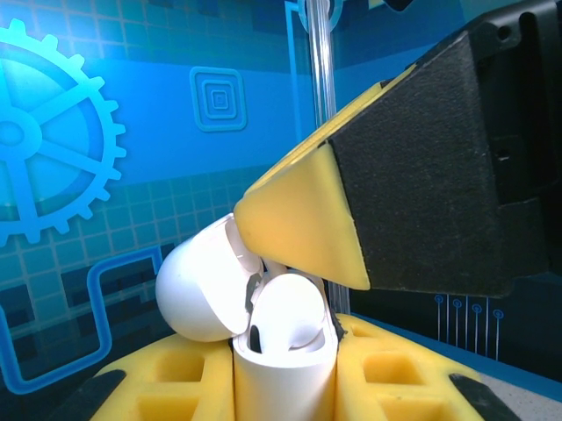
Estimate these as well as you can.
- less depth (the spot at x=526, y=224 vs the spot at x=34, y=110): the spot at x=526, y=224
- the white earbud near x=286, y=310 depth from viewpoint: 6.8 cm
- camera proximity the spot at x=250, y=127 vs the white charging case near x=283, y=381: the white charging case near x=283, y=381
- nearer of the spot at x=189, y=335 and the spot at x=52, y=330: the spot at x=189, y=335
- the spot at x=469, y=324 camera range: 67.7 cm
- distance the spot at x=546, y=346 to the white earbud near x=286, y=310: 72.6 cm
